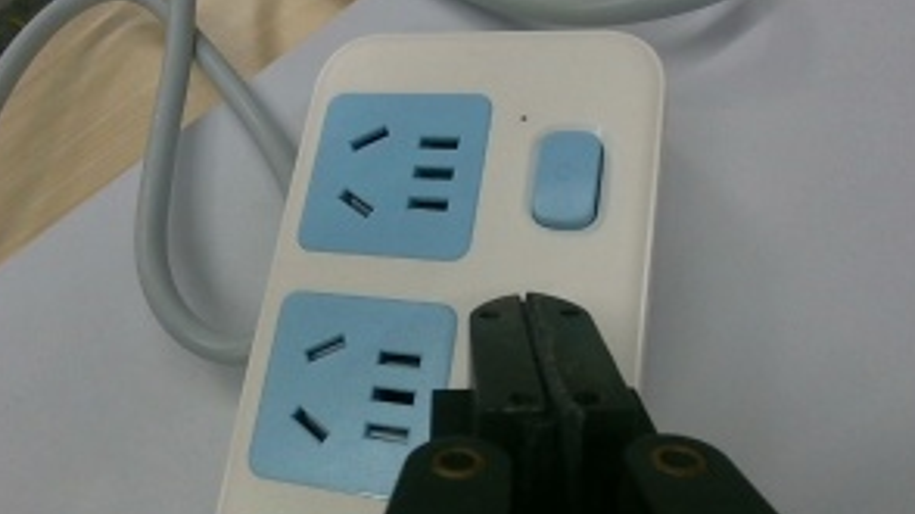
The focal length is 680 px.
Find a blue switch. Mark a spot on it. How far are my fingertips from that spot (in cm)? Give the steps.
Where the fingertips would meet: pixel (531, 344), depth ~ 11.2 cm
Blue switch: pixel (567, 176), depth ~ 12.0 cm
Ahead = object depth - fingertip depth = 12.0 - 11.2 = 0.8 cm
Right of the fingertips ~ 0.7 cm
Down from the fingertips ~ -2.9 cm
Straight-line distance = sqrt(ahead**2 + right**2 + down**2) = sqrt(0.8**2 + 0.7**2 + (-2.9)**2) = 3.1 cm
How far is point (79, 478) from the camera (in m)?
0.160
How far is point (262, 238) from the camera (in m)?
0.166
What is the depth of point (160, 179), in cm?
16.6
